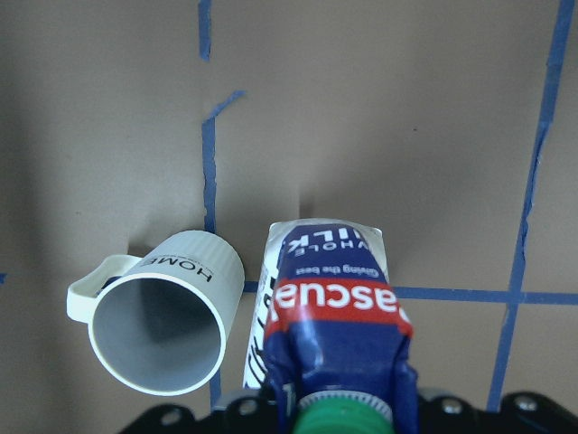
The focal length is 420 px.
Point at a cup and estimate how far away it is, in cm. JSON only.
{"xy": [157, 311], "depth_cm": 32.2}
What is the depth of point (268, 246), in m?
0.216
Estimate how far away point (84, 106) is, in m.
0.315
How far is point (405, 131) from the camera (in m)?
0.310
